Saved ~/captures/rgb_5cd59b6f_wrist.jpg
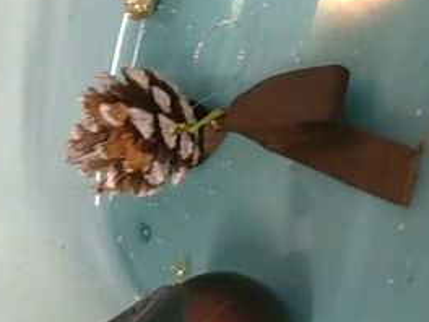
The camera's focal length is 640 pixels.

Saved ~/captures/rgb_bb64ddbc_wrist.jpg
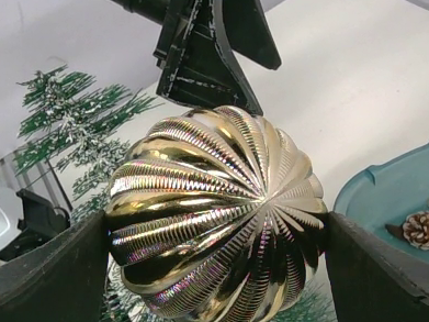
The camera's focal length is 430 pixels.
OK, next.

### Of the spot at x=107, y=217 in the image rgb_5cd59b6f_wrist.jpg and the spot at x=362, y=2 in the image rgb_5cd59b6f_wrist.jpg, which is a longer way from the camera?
the spot at x=107, y=217 in the image rgb_5cd59b6f_wrist.jpg

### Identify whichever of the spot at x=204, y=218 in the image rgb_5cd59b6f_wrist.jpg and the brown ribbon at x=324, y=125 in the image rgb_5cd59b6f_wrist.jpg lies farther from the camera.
the spot at x=204, y=218 in the image rgb_5cd59b6f_wrist.jpg

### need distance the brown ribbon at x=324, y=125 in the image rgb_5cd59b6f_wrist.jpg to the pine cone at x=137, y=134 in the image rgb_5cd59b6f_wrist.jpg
0.06 meters

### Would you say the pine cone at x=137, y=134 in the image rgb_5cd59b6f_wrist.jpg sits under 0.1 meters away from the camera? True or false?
false

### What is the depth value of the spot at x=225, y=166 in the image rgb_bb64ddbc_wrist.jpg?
0.13 meters

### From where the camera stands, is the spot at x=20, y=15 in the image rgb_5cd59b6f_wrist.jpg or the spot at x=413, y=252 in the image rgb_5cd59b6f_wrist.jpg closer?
the spot at x=413, y=252 in the image rgb_5cd59b6f_wrist.jpg

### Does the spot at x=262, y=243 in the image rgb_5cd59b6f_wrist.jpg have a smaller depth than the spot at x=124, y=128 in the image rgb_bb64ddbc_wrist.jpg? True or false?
true

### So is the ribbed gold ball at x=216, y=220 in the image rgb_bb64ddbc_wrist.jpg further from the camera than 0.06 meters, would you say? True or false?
true

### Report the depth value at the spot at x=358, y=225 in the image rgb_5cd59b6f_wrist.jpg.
0.20 meters

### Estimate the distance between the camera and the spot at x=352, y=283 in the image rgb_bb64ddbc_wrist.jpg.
0.11 meters

